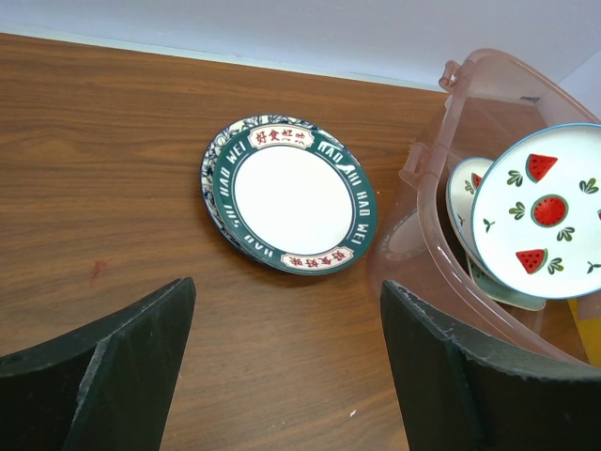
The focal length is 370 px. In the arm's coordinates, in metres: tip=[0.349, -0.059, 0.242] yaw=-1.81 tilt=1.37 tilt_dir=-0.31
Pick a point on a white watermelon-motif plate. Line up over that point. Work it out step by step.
White watermelon-motif plate: pixel (537, 204)
Going straight down, the gripper lands at: (212, 371)
Offset right in the image ≈ 0.355 m
Offset up in the image ≈ 0.193 m
Image right, in the arm's axes = (cos(yaw), sin(yaw)) = (cos(-1.81), sin(-1.81)) = (-0.237, -0.972)
Image up, in the arm's axes = (-sin(yaw), cos(yaw)) = (0.972, -0.237)
Move = offset right × image right + offset up × image up = 0.355 × (-0.237, -0.972) + 0.193 × (0.972, -0.237) = (0.103, -0.391) m
Target = tip + move = (0.349, -0.059) + (0.103, -0.391) = (0.452, -0.450) m
Length of the move = √(0.103² + (-0.391)²) = 0.404 m
Already lined up (within 0.02 m)? 0.404 ≥ 0.02, so no
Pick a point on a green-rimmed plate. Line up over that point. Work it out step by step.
Green-rimmed plate: pixel (295, 199)
Going straight down, the gripper lands at: (212, 371)
Offset right in the image ≈ 0.073 m
Offset up in the image ≈ 0.198 m
Image right, in the arm's axes = (cos(yaw), sin(yaw)) = (cos(-1.81), sin(-1.81)) = (-0.237, -0.972)
Image up, in the arm's axes = (-sin(yaw), cos(yaw)) = (0.972, -0.237)
Move = offset right × image right + offset up × image up = 0.073 × (-0.237, -0.972) + 0.198 × (0.972, -0.237) = (0.175, -0.118) m
Target = tip + move = (0.349, -0.059) + (0.175, -0.118) = (0.524, -0.177) m
Length of the move = √(0.175² + (-0.118)²) = 0.211 m
Already lined up (within 0.02 m)? 0.211 ≥ 0.02, so no
